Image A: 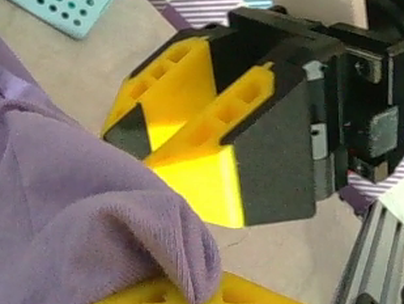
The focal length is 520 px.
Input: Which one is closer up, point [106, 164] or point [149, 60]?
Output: point [106, 164]
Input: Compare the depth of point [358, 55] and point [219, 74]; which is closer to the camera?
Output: point [358, 55]
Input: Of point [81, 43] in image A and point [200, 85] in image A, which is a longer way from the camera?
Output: point [81, 43] in image A
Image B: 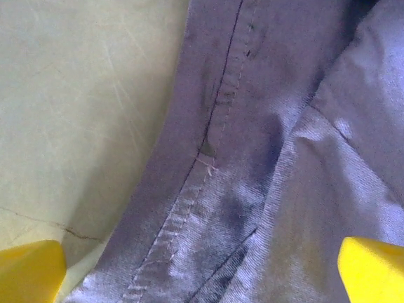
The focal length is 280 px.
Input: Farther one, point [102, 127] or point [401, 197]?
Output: point [401, 197]
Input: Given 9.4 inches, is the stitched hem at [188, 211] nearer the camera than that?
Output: yes
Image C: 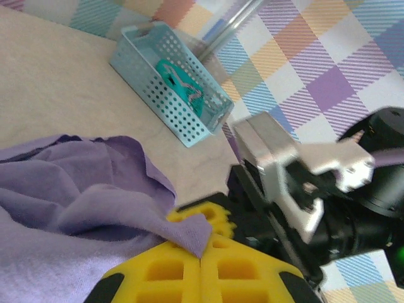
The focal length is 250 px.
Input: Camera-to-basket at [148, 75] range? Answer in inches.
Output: 20.5 inches
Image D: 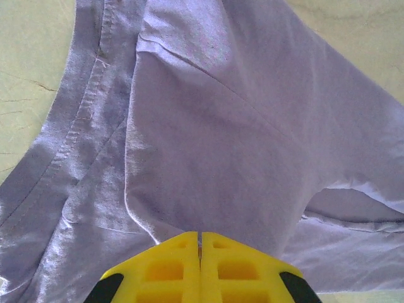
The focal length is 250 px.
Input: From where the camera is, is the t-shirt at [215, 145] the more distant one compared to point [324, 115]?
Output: no
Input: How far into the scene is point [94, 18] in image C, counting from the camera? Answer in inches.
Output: 21.4 inches
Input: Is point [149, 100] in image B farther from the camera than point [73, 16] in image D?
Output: no
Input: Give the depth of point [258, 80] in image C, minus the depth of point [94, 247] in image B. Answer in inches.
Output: 25.9 inches
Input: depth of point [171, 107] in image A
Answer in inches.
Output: 8.5 inches
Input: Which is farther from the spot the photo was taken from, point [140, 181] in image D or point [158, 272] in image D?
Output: point [140, 181] in image D
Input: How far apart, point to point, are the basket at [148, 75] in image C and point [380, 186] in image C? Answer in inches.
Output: 18.1 inches
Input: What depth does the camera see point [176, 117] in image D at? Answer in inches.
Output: 6.9 inches
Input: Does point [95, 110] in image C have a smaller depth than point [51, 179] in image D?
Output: no
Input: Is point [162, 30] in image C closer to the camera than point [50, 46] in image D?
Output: no
